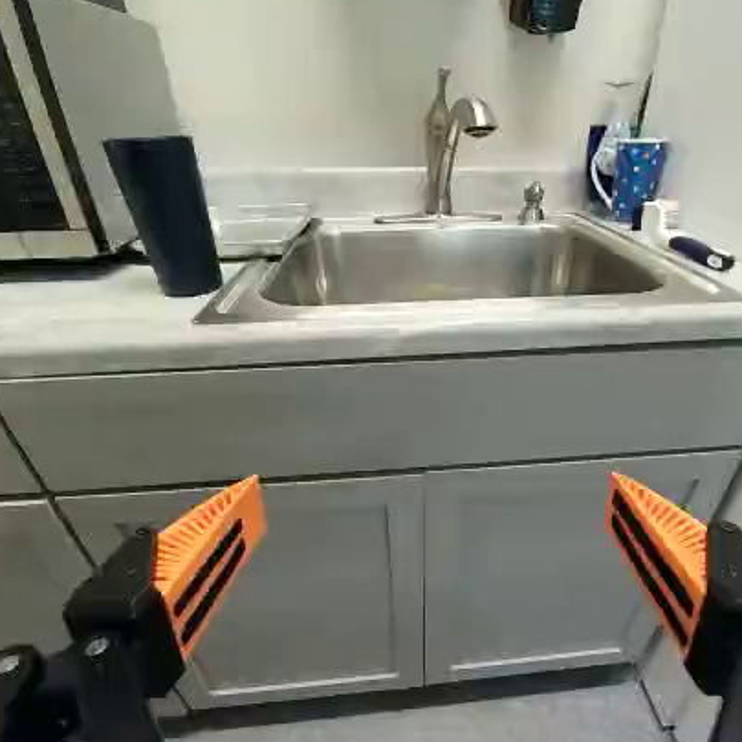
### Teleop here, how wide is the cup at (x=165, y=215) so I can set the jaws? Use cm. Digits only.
8.1

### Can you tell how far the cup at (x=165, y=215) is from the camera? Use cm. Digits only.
49.2

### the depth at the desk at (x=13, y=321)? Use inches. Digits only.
19.2

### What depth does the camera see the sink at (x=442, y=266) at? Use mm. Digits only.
892

